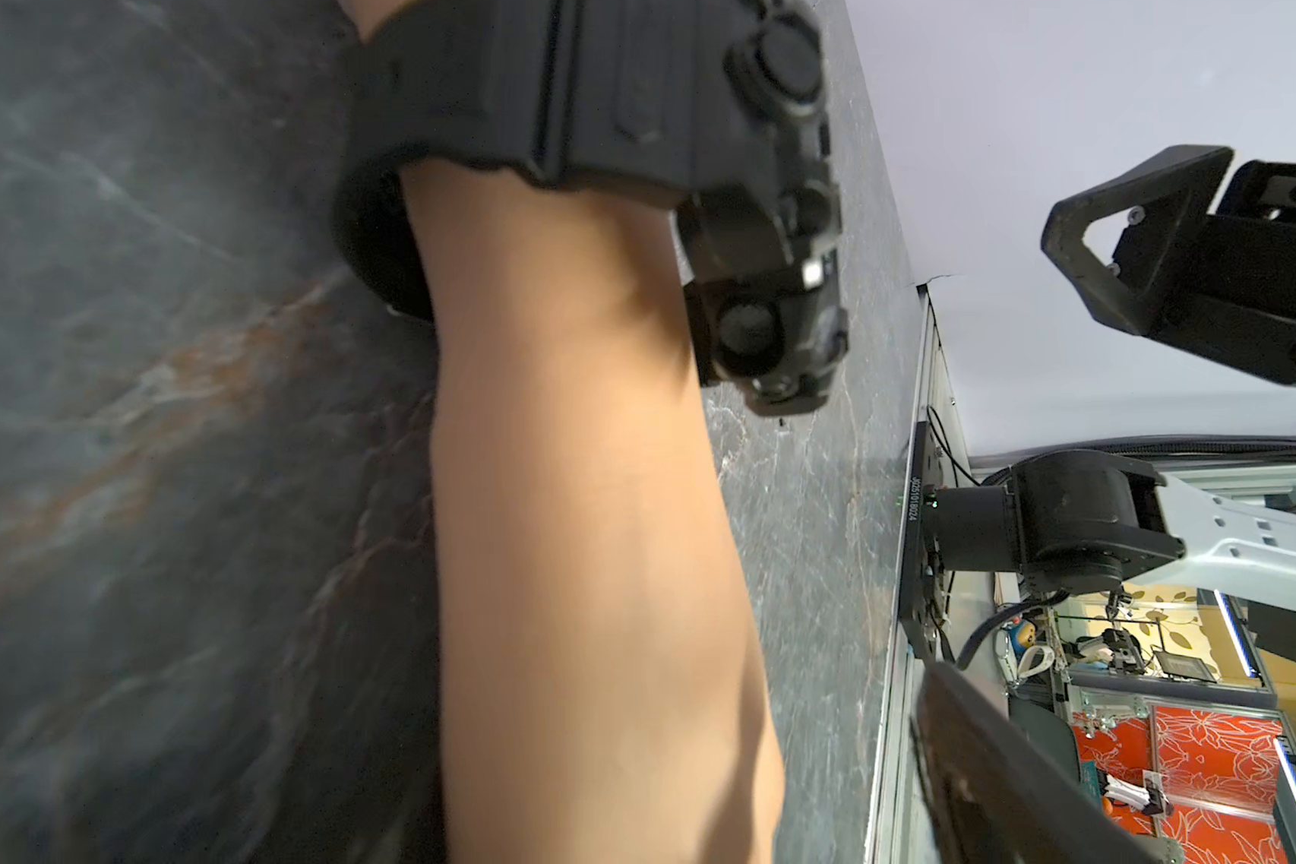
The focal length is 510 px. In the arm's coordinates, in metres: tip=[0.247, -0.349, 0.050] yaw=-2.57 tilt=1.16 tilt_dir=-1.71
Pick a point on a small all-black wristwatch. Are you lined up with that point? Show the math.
Small all-black wristwatch: at (637, 80)
Spot straight below the gripper: (702, 690)
Error right in the picture ≈ -0.052 m
Error up in the picture ≈ 0.073 m
Picture right, in the arm's axes = (cos(yaw), sin(yaw)) = (cos(-2.57), sin(-2.57)) = (-0.841, -0.541)
Picture up, in the arm's axes = (-sin(yaw), cos(yaw)) = (0.541, -0.841)
Move = error right · picture right + error up · picture up = -0.052 · (-0.841, -0.541) + 0.073 · (0.541, -0.841) = (0.083, -0.033) m
New position = tip + move = (0.247, -0.349) + (0.083, -0.033) = (0.330, -0.382) m
Length of the move = √(0.083² + (-0.033)²) = 0.089 m
Lined up (within 0.02 m)? 0.089 ≥ 0.02, so no
